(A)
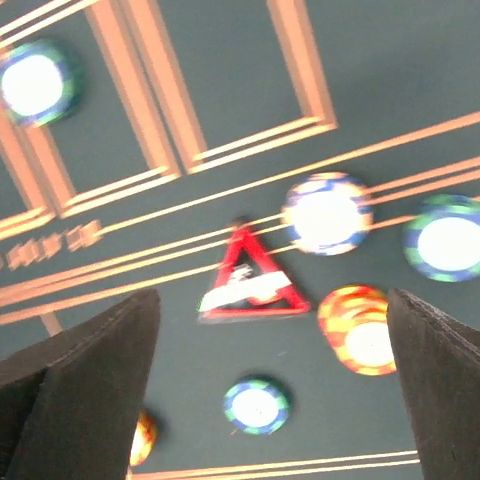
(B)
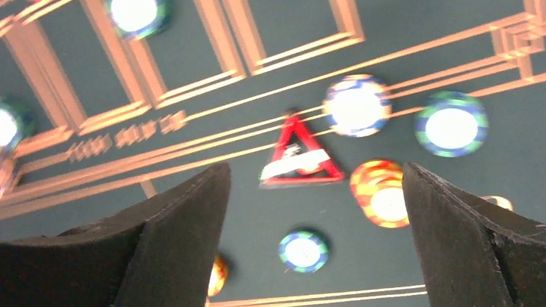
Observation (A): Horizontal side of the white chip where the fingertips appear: left
